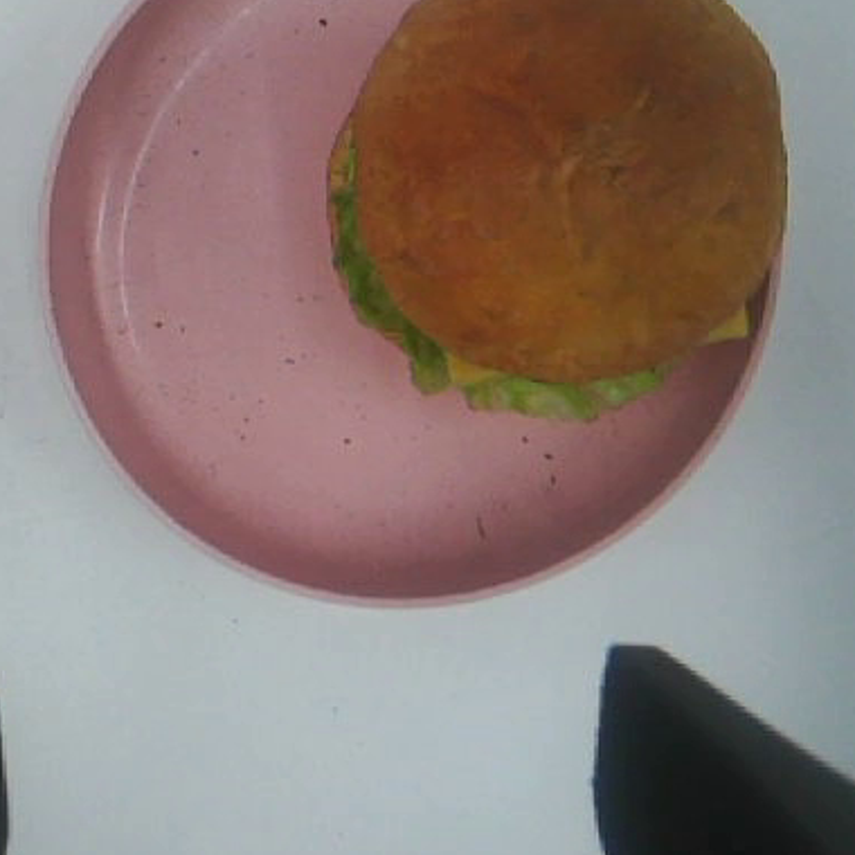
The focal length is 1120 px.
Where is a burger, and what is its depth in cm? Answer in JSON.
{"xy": [559, 176], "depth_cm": 24.4}
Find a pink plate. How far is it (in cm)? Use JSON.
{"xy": [210, 358], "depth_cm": 35.1}
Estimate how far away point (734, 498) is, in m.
0.35
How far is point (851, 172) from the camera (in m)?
0.35
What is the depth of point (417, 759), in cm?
36.1
